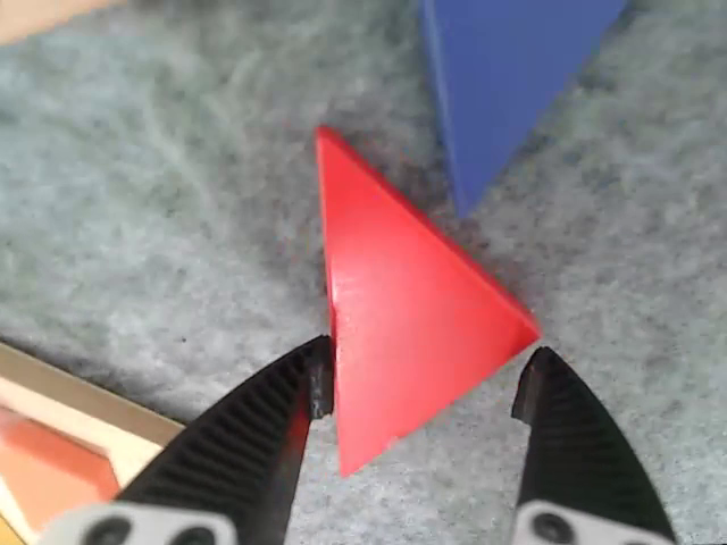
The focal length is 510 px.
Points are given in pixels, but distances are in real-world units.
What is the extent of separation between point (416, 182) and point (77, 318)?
86mm

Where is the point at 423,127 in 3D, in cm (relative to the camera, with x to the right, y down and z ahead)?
(0.9, -2.8, 10.0)

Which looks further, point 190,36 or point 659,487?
point 659,487

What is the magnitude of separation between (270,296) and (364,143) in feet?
0.14

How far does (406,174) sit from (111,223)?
0.207 feet

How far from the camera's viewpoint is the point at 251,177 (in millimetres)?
104

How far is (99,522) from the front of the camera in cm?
7.0

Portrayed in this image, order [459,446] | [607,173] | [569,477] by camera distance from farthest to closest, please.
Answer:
[459,446] > [607,173] > [569,477]

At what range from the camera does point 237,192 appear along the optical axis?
0.348 feet

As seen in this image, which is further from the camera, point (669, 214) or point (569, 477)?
point (669, 214)

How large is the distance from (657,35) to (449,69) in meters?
0.04

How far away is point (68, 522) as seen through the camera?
6.9 cm

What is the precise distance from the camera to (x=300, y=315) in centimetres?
12.4

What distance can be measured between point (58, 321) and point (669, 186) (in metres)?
0.14

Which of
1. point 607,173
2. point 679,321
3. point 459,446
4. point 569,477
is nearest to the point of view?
point 569,477

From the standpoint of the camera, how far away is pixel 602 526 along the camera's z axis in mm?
72

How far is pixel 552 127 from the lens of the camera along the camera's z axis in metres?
0.10

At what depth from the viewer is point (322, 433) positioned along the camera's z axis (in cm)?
14.6

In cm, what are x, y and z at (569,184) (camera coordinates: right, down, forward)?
(4.1, -1.9, 10.8)

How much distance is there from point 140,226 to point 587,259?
0.10 meters

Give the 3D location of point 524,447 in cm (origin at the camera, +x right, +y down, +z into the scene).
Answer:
(4.4, 5.1, 15.1)

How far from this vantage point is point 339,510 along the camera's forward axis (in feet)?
0.55

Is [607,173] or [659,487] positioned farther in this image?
[659,487]
